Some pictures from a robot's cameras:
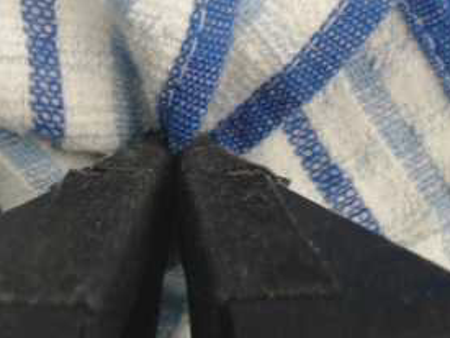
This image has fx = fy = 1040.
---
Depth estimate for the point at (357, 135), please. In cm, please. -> That's 15.9 centimeters.
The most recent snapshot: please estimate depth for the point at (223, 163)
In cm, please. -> 13.6 centimeters or so.
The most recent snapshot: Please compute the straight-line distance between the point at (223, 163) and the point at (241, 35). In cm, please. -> The distance is about 2.3 centimeters.
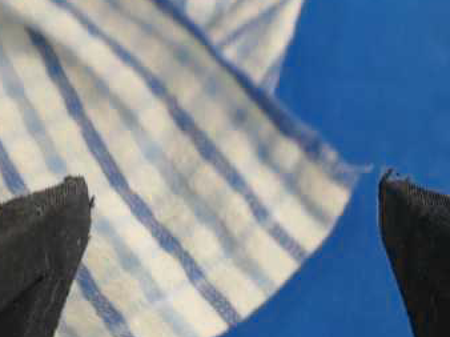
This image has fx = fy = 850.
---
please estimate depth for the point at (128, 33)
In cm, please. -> Its depth is about 25.9 centimeters.
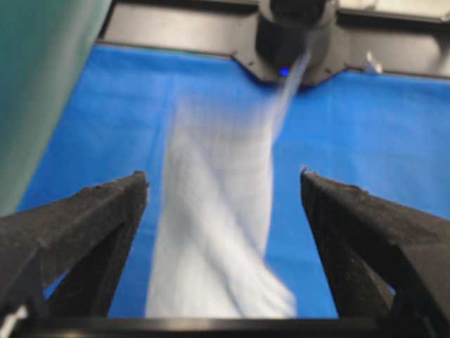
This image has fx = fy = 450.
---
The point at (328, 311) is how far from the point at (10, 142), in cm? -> Approximately 44.6 centimeters.
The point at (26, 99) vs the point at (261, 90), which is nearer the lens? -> The closer one is the point at (26, 99).
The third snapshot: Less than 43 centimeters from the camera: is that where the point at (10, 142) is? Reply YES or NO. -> NO.
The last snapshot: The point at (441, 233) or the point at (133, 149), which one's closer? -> The point at (441, 233), it seems.
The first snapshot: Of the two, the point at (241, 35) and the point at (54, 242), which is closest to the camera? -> The nearer one is the point at (54, 242).
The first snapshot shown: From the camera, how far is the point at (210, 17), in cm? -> Somewhere near 14.3 centimeters.
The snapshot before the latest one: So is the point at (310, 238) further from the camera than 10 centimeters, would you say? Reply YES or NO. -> YES.
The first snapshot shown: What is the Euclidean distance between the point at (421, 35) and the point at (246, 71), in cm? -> Estimated: 2.8 centimeters.
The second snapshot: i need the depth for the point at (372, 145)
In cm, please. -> The depth is 25.4 centimeters.
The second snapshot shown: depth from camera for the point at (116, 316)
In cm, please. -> It's 23.5 centimeters away.
